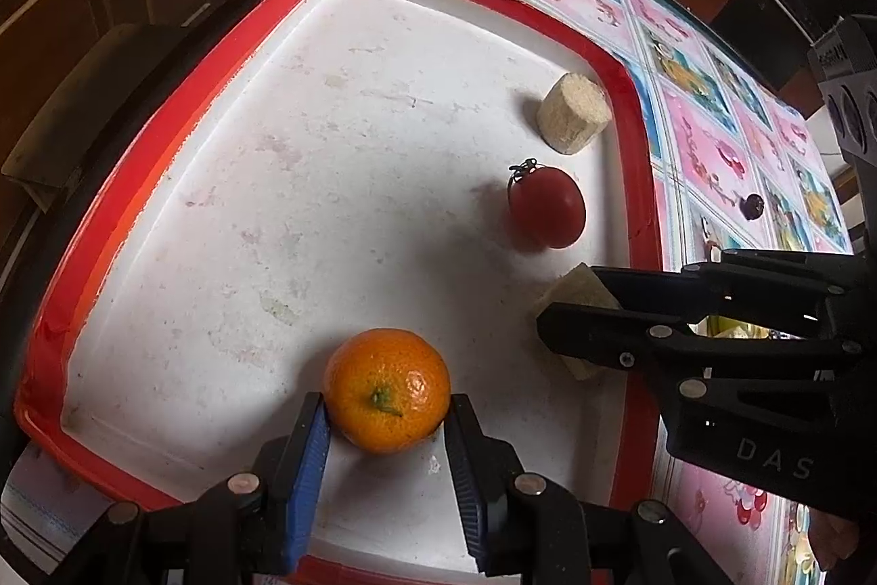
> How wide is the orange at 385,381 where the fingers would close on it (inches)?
1.3 inches
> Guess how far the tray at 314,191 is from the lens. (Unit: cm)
15.3 centimetres
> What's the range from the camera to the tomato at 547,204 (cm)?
14.7 centimetres
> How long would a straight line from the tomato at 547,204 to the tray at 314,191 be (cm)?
8.8 centimetres
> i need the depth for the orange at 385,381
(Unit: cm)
10.4 centimetres
